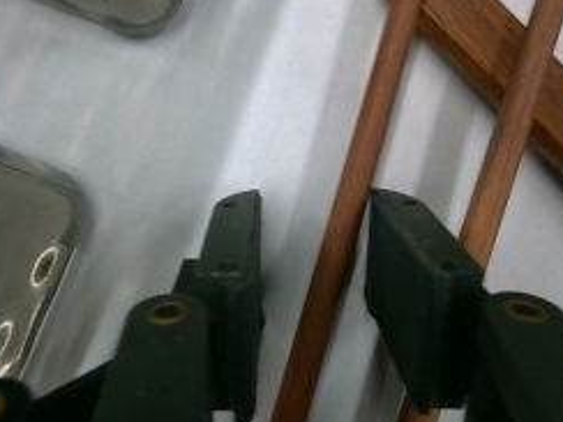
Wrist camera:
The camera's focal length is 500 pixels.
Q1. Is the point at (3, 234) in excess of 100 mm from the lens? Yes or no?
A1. No.

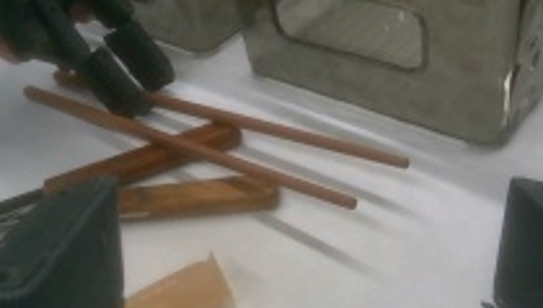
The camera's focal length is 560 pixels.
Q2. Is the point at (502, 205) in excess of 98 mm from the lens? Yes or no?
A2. Yes.

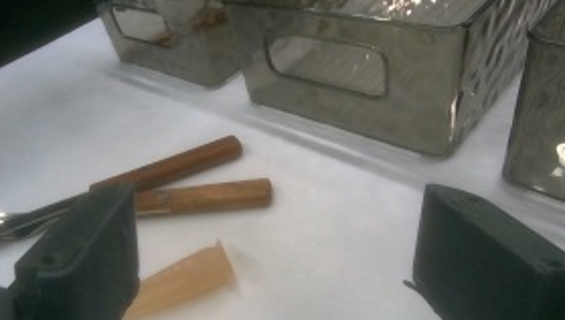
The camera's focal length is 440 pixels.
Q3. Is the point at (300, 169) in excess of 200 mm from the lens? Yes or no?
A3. Yes.

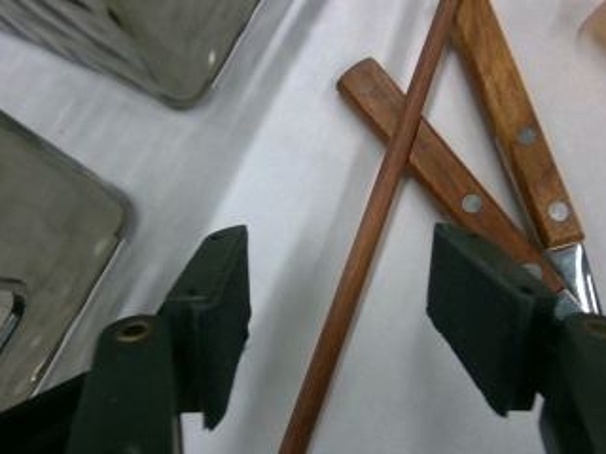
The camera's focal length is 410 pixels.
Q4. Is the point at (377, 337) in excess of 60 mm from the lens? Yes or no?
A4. Yes.

